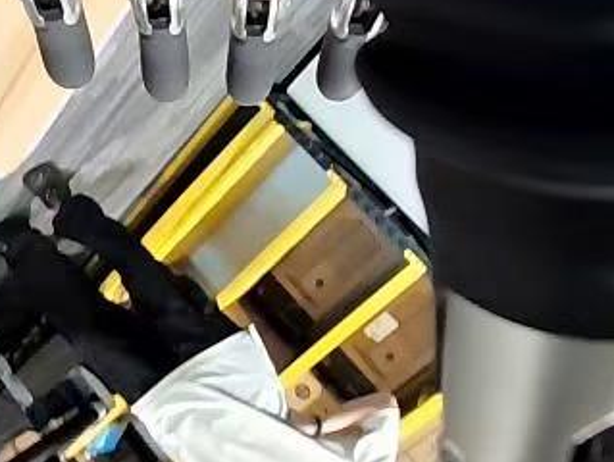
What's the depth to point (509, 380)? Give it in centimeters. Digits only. 7.9
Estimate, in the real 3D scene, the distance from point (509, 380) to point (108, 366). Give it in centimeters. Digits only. 147.5
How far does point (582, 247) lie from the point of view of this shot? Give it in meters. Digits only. 0.065
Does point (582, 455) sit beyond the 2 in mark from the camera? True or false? True.
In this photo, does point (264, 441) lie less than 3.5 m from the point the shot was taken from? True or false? True.
